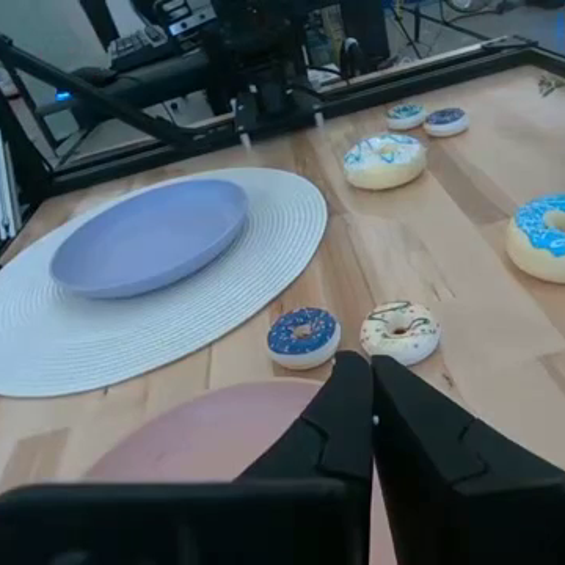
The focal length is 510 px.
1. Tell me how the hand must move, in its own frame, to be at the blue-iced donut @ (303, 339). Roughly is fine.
left by 2 centimeters; down by 9 centimeters; forward by 20 centimeters
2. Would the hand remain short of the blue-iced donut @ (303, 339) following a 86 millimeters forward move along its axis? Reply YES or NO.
YES
